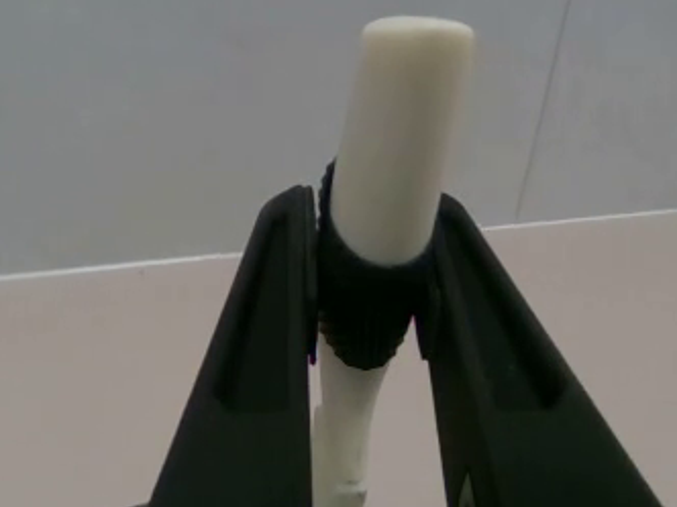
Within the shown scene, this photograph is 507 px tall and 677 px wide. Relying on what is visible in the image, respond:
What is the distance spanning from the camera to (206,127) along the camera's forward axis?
52.1cm

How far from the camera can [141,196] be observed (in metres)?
0.545

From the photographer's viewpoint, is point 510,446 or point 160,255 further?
point 160,255

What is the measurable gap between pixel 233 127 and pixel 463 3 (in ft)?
0.655

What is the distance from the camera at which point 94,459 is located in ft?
1.407

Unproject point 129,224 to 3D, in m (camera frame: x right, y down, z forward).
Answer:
(-0.177, -0.024, 0.560)

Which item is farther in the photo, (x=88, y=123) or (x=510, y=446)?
(x=88, y=123)

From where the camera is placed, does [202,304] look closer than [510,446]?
No

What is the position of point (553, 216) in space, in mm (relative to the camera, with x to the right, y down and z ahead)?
(207, -36, 650)

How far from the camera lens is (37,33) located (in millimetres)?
454

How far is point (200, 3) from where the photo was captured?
0.464m

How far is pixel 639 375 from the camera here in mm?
503

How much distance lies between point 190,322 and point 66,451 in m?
0.138

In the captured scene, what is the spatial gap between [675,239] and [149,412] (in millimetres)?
501

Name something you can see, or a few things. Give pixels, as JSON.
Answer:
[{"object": "white utensil", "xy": [410, 102]}]

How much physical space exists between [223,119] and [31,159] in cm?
15.2

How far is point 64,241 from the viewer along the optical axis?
555 millimetres

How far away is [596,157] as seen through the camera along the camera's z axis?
24.31 inches
